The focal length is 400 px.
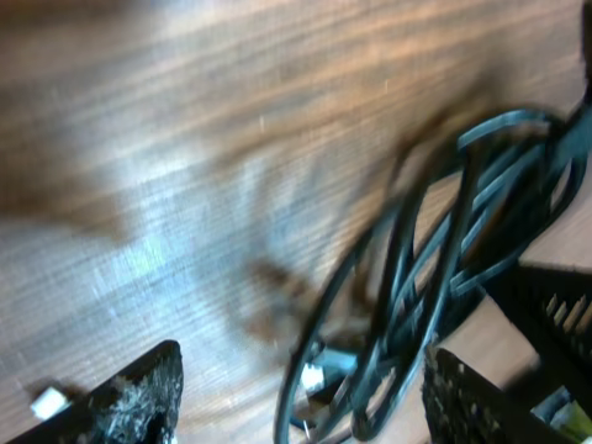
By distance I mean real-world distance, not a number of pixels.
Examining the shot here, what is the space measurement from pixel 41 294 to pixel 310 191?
8.0 cm

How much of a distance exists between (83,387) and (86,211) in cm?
6.4

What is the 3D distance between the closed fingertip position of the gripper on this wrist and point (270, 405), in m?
0.104

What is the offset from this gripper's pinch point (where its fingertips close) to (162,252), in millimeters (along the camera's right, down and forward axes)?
(-40, -25, 20)

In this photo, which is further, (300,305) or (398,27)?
(300,305)

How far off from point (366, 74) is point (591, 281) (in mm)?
137

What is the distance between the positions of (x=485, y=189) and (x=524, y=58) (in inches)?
2.01

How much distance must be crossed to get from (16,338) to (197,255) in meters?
0.052

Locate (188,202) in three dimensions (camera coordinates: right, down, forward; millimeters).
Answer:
(-30, -5, 111)

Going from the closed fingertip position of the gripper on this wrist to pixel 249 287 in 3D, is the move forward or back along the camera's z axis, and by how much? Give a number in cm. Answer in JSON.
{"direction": "forward", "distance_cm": 4.4}

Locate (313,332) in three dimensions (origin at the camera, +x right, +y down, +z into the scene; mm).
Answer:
(8, 46, 168)

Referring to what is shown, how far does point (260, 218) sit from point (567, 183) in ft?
0.565

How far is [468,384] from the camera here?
72 mm

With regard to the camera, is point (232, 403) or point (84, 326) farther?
point (232, 403)

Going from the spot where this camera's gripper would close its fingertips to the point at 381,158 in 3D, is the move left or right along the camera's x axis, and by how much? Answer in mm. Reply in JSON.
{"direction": "right", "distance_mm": 27}

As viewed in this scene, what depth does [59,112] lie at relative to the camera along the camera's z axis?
8.6 cm

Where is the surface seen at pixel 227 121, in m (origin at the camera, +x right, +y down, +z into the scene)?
(-0.018, -0.026, 0.104)

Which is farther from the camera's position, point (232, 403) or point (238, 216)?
point (232, 403)

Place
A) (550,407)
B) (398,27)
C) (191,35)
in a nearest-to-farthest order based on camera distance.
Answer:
(191,35) → (398,27) → (550,407)

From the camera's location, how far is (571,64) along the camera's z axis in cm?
15.7

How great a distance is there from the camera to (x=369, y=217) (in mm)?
149

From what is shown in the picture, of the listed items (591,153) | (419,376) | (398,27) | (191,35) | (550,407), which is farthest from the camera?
(550,407)

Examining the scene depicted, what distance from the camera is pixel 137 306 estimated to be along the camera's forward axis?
12.2 centimetres

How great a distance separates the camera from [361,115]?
4.83 inches

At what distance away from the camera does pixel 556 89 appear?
0.528 feet

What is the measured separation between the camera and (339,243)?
0.149m

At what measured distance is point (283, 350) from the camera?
168 millimetres
